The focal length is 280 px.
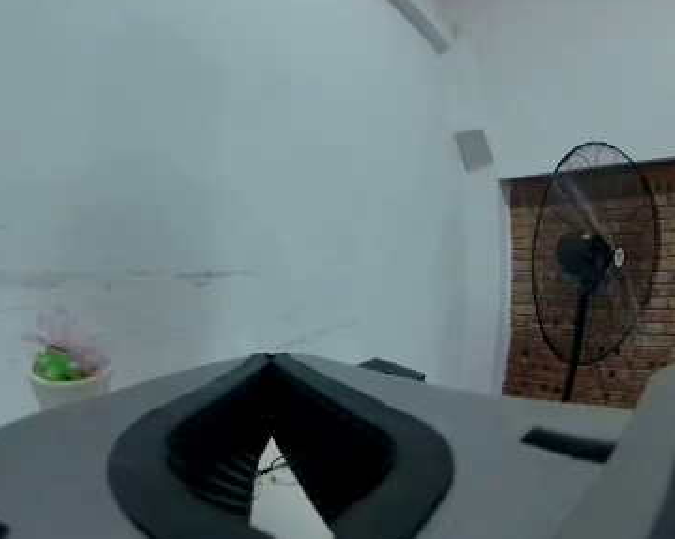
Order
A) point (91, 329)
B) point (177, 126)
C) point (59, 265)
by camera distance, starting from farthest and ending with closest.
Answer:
point (177, 126), point (91, 329), point (59, 265)

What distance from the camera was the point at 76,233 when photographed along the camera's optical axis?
27.1cm

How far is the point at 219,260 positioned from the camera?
1.451 ft

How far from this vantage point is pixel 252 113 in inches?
18.39

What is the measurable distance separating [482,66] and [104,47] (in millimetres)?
1728

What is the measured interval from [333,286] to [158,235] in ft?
1.325

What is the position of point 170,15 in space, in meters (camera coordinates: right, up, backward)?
(-0.270, 0.443, -0.313)

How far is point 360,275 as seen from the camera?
74.3 cm

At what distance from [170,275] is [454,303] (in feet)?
4.008

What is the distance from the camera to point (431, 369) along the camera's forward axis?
117.1 cm

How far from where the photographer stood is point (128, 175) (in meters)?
0.316

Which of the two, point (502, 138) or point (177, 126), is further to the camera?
point (502, 138)

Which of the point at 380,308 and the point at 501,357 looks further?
the point at 501,357

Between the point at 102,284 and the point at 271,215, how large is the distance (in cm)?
31.8

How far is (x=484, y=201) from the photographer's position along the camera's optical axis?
139.7cm

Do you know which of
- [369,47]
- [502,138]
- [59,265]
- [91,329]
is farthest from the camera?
[502,138]

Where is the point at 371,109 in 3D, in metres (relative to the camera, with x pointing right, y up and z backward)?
(0.118, 0.461, -0.766)

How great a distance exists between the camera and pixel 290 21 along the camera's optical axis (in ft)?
1.705

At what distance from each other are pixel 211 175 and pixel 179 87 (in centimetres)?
16.4

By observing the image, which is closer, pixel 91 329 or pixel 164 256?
pixel 91 329

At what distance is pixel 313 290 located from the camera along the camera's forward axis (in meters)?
0.614

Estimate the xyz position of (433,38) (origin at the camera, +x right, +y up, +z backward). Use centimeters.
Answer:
(55.1, 111.6, -116.1)

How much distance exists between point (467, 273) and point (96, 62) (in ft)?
5.228
